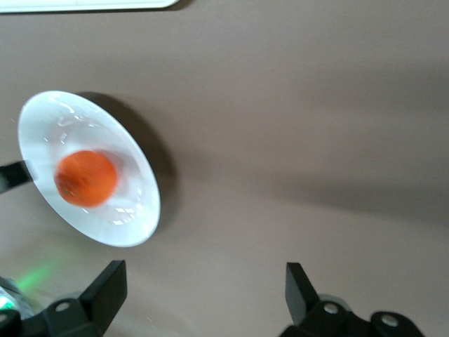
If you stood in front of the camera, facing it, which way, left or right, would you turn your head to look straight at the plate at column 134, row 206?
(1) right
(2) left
(1)
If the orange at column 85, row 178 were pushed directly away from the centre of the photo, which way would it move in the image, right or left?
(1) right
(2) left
(2)
